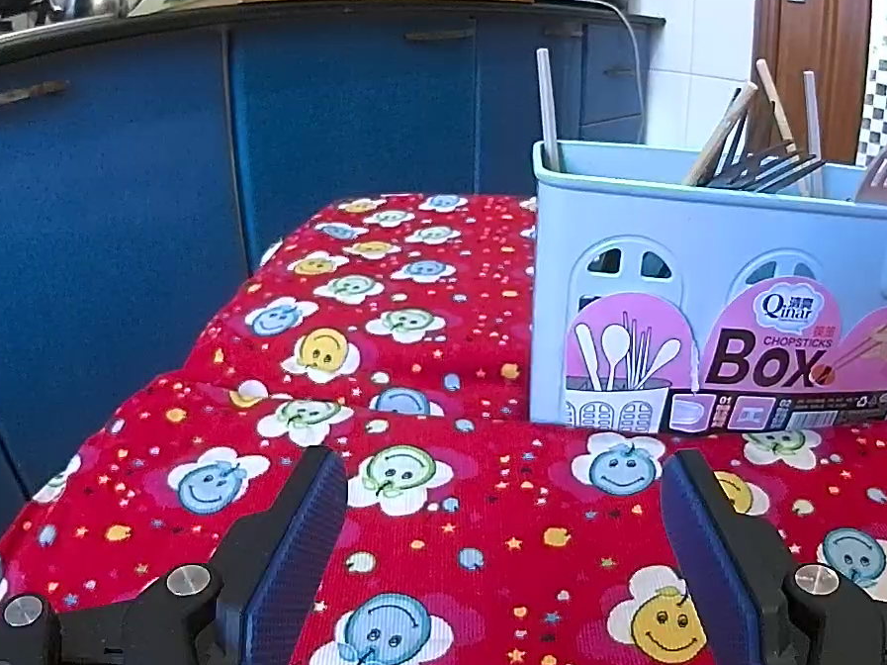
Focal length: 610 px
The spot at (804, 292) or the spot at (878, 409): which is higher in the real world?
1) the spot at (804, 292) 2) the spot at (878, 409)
1
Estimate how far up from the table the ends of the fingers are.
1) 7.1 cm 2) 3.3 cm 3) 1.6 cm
1
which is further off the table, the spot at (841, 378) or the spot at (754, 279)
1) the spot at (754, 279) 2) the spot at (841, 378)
1
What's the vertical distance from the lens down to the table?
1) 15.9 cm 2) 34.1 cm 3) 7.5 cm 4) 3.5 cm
1
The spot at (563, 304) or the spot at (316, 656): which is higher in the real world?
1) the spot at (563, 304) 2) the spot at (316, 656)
1
